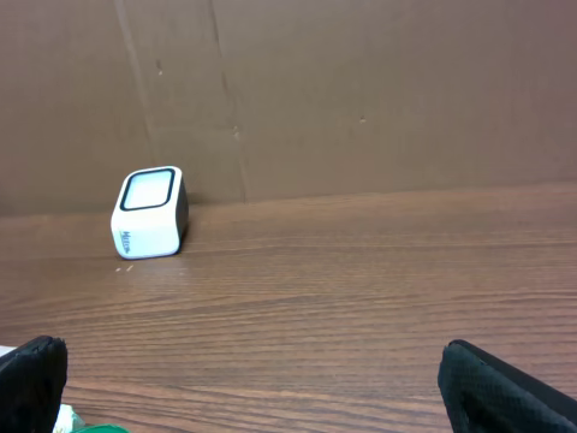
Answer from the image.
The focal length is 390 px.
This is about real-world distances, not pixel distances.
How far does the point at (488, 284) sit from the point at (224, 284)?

It comes to 275 millimetres.

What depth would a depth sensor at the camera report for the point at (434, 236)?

The depth is 493 millimetres.

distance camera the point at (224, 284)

The depth is 447 millimetres.

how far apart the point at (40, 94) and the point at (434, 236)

Looks like 659 millimetres.

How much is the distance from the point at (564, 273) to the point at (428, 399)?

Close to 217 millimetres.

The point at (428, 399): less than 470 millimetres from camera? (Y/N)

Y

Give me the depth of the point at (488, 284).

The camera is 400 millimetres from the point at (488, 284).

